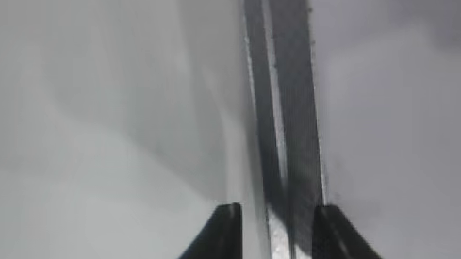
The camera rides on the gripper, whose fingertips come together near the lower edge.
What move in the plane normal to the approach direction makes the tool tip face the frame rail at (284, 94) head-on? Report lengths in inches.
Go 0.1 in to the right and 1.4 in up.
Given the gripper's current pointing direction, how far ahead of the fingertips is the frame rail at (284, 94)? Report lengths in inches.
0.8 in forward.
